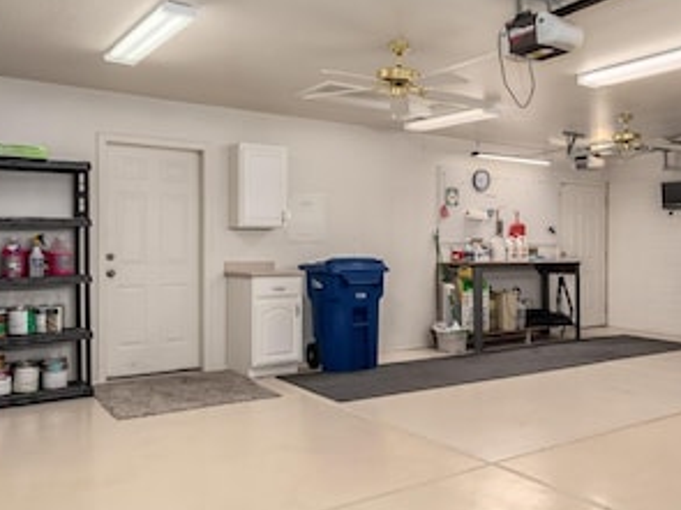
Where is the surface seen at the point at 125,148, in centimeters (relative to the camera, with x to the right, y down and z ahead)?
(-181, -94, 633)

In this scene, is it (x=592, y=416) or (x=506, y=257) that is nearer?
(x=592, y=416)

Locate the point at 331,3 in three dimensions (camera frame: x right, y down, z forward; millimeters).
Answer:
(-20, -1363, 3616)

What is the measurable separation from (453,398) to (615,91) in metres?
2.89

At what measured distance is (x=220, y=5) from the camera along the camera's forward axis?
12.5 feet

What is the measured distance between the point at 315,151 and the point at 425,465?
13.8 feet

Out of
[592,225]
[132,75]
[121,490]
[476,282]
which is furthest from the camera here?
[592,225]

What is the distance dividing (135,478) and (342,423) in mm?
1375

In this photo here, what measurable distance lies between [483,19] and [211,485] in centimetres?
290

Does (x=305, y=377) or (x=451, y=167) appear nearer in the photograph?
(x=305, y=377)

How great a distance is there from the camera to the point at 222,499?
3282 mm

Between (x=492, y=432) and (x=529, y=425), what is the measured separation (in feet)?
0.99

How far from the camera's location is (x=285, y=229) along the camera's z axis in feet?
22.7

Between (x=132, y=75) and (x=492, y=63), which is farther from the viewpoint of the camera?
(x=132, y=75)

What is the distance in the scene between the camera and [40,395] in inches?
220

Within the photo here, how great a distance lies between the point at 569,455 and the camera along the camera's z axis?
3.58m

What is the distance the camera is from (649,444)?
369 centimetres

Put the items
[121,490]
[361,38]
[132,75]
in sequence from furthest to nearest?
1. [132,75]
2. [361,38]
3. [121,490]

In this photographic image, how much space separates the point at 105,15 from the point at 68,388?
2.97m

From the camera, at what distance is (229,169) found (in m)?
6.64

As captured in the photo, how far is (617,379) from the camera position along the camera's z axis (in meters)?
5.51

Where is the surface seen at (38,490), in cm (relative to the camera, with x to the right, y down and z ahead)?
(-140, 114, 358)

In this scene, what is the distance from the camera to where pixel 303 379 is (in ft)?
20.0
